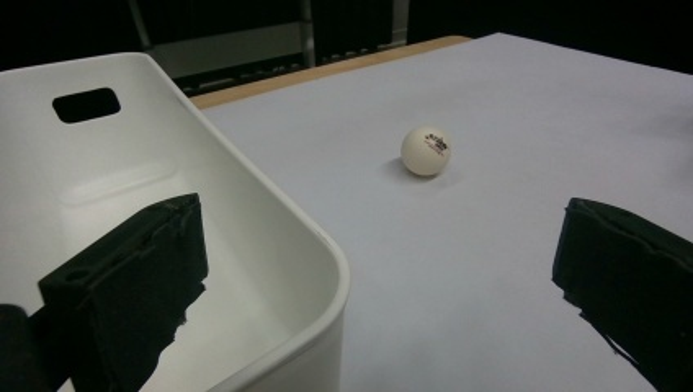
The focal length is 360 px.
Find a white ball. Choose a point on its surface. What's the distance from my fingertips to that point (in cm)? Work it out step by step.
Where the fingertips would meet: pixel (376, 219), depth ~ 11.4 cm
White ball: pixel (425, 151), depth ~ 27.1 cm
Ahead = object depth - fingertip depth = 27.1 - 11.4 = 15.7 cm
Right of the fingertips ~ 5.1 cm
Down from the fingertips ~ -4.2 cm
Distance = sqrt(ahead**2 + right**2 + down**2) = sqrt(15.7**2 + 5.1**2 + (-4.2)**2) = 17.0 cm
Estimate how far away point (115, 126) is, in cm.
27.5
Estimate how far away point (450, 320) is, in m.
0.189
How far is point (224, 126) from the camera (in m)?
0.373
